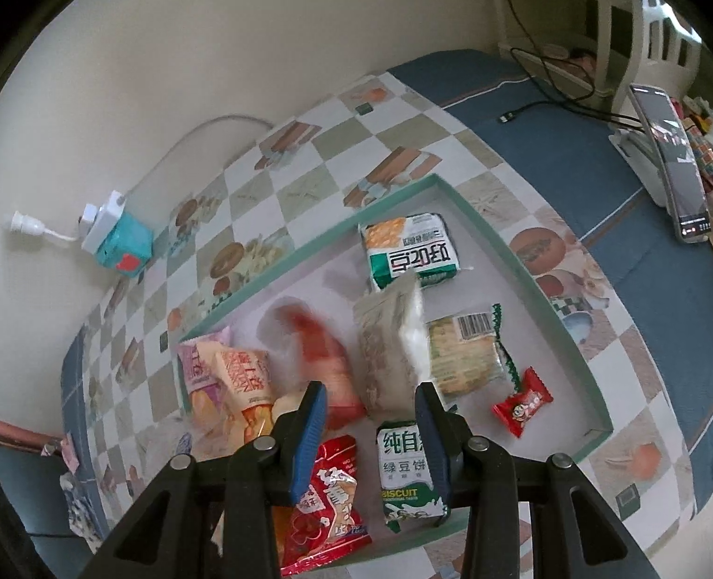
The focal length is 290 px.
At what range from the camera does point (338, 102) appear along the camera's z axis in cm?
34.9

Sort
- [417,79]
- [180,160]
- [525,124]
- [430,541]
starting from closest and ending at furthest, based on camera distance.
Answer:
[430,541]
[525,124]
[417,79]
[180,160]

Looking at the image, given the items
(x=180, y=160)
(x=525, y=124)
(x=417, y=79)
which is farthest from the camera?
(x=180, y=160)

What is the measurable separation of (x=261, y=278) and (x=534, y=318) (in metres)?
0.217

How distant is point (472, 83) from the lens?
296 mm

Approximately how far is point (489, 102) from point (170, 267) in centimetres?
47.4

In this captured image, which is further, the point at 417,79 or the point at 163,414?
the point at 417,79

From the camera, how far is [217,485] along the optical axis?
6.1 centimetres

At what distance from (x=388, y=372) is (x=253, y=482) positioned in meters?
0.114

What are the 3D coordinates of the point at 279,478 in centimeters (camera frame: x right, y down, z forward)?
(-2.2, 5.1, 6.5)

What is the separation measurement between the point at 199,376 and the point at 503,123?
0.393 meters

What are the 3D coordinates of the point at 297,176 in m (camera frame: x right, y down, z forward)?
(-0.069, -0.134, 0.317)

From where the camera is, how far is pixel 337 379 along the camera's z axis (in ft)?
0.546

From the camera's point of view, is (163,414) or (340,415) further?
(163,414)

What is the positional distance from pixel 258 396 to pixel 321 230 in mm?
161

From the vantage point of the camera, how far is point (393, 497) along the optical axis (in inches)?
5.45

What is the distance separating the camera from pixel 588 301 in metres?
0.164

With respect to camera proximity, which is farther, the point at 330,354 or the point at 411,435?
the point at 330,354

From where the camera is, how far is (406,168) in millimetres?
265

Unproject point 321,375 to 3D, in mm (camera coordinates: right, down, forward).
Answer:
(-21, 51, 166)

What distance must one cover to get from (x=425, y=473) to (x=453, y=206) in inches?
7.70

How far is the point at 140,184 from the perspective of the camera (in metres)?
0.350

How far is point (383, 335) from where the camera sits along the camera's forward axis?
0.170m
